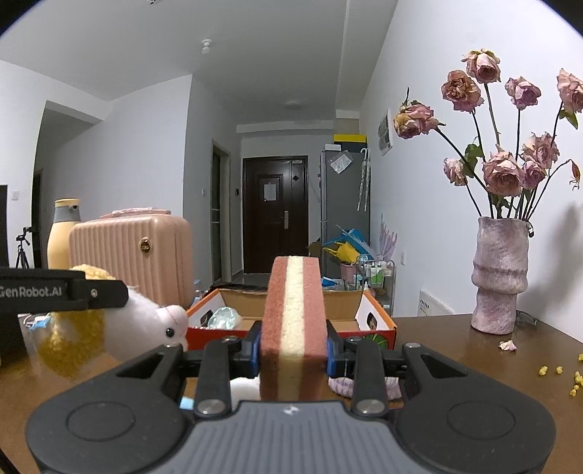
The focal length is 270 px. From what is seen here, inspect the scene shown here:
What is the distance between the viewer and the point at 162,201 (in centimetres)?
263.9

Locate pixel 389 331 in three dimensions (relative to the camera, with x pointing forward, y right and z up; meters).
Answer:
(0.356, 0.136, -0.095)

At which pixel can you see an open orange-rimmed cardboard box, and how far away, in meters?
[242, 300], 0.593 meters

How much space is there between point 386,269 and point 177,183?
7.259 feet

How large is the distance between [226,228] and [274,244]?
42.57 inches

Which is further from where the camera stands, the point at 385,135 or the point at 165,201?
the point at 165,201

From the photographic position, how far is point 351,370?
94mm

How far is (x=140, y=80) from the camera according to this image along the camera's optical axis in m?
2.249

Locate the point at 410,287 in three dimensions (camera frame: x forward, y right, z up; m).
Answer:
(1.638, 0.763, -0.154)

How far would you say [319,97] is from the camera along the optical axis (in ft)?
10.782

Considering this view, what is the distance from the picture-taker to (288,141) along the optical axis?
4547 millimetres

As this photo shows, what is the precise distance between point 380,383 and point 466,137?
1.157 metres

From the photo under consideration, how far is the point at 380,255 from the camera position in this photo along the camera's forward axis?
8.174ft

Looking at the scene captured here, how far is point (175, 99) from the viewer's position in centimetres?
245.5

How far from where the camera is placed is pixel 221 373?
0.072 meters

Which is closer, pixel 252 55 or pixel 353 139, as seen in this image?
pixel 252 55

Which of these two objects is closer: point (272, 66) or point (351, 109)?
point (272, 66)

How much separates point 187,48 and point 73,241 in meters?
2.532
